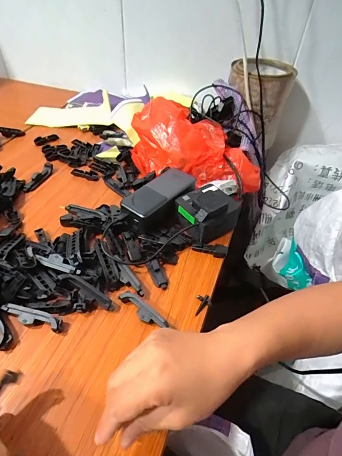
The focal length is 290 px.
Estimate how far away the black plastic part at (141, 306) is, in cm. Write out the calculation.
Edge pixels: (122, 293), (162, 327)
True size: about 6.3 cm
Size in pixels = sqrt((162 - 122)^2 + (327 - 293)^2) = 52 px
Distance from the camera = focal length * true size / size in pixels = 290 * 6.3 / 52 = 35.1 cm
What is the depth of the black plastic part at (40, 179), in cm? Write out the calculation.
Edge pixels: (23, 191), (52, 164)
True size: about 7.2 cm
Size in pixels = sqrt((52 - 23)^2 + (191 - 164)^2) = 40 px
Distance from the camera = focal length * true size / size in pixels = 290 * 7.2 / 40 = 52.2 cm
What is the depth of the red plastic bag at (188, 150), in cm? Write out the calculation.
Edge pixels: (131, 151), (260, 179)
True size: about 24.1 cm
Size in pixels = sqrt((260 - 131)^2 + (179 - 151)^2) = 132 px
Distance from the camera = focal length * true size / size in pixels = 290 * 24.1 / 132 = 52.9 cm
